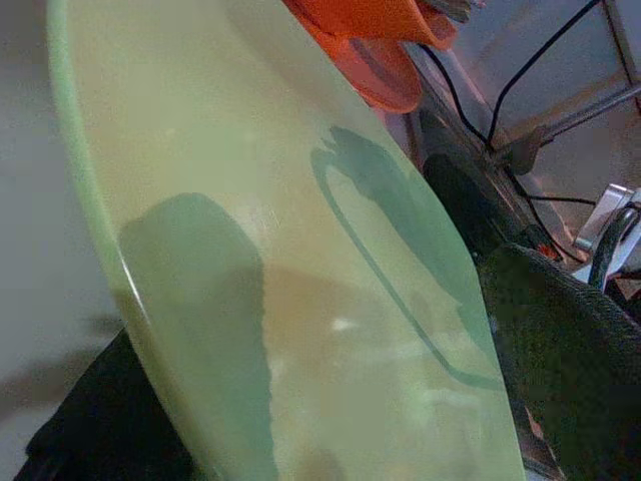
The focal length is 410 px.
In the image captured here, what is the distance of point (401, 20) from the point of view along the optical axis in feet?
0.696

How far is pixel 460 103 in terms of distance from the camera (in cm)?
52.8

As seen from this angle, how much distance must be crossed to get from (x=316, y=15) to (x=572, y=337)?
0.766 feet

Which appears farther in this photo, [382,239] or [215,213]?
[382,239]

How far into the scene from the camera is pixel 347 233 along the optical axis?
6.08 inches

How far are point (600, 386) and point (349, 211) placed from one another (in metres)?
0.112

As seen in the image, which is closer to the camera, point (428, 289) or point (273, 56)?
point (273, 56)

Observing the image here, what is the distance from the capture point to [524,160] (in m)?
0.515

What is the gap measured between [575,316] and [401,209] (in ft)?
0.424

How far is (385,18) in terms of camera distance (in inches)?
8.58

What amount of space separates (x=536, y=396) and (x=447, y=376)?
9.2 centimetres

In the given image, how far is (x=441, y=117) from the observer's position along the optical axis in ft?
1.490

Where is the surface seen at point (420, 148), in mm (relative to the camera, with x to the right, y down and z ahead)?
(82, -80, 337)

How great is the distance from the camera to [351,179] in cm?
17.6

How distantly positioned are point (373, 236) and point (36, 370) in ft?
0.403

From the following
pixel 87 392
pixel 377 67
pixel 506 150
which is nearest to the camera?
pixel 87 392

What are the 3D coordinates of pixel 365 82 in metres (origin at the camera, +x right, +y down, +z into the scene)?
(0.031, -0.116, 0.287)

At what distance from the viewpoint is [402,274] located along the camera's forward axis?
0.176m

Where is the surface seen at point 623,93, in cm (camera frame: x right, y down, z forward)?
(35.7, -18.0, 47.3)

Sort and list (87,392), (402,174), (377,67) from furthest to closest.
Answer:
(377,67), (402,174), (87,392)

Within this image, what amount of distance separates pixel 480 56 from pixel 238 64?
46.1cm

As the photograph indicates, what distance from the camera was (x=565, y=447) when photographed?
67 millimetres

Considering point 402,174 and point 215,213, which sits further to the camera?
point 402,174
